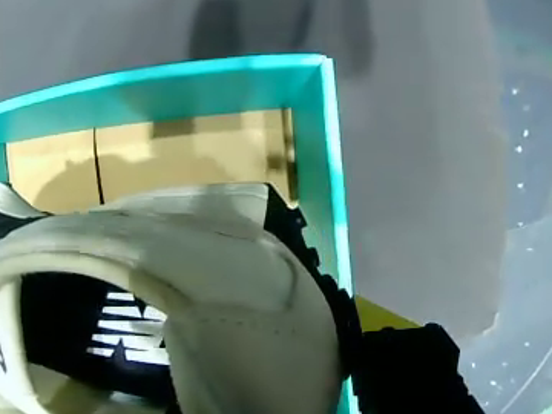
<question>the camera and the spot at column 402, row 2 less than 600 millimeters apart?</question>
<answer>yes</answer>
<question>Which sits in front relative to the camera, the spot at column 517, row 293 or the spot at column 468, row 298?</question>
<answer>The spot at column 468, row 298 is the nearer one.</answer>
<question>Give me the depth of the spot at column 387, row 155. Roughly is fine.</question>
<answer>Approximately 339 millimeters.</answer>
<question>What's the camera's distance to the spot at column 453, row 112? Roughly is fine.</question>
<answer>About 337 millimeters from the camera.</answer>
